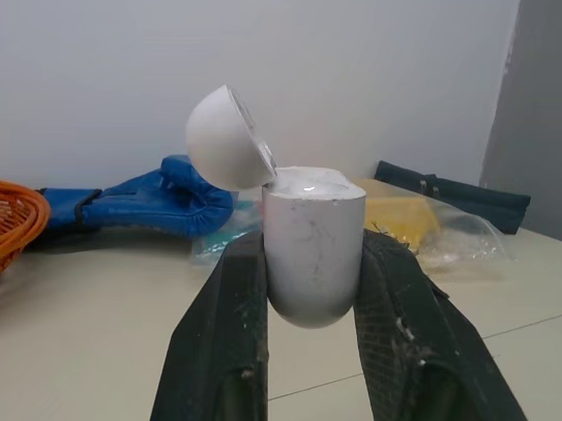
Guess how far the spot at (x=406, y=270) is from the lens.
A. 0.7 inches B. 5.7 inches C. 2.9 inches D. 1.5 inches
C

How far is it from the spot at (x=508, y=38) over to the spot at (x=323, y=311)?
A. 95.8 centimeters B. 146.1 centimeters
A

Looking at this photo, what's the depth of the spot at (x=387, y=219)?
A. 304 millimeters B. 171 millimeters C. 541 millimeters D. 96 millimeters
C

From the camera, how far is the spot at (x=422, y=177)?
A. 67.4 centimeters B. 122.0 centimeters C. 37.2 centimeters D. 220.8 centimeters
A

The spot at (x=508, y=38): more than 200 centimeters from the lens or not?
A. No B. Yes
A

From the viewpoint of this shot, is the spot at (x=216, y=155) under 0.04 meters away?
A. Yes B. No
B

